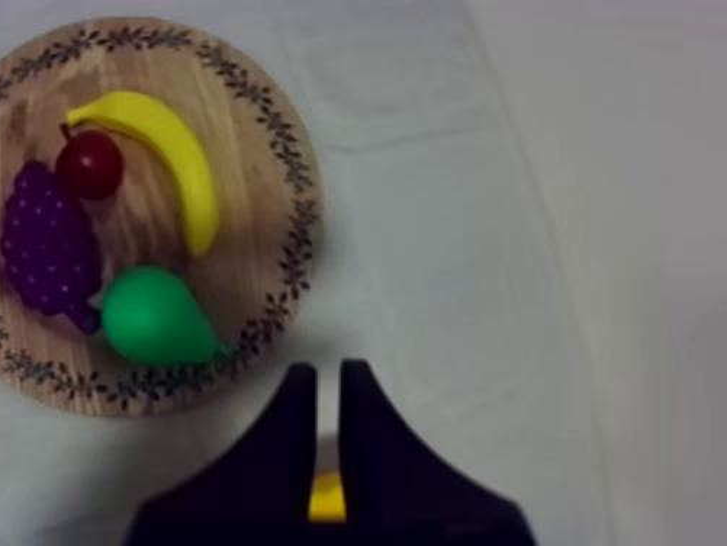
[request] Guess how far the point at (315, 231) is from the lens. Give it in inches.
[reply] 16 in
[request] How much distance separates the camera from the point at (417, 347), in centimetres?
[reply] 45 cm
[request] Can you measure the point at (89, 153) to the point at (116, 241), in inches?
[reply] 3 in
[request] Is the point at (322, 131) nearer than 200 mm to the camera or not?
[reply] no
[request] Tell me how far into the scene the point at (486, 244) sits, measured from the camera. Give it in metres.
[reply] 0.49 m
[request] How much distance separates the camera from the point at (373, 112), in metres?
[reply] 0.46 m
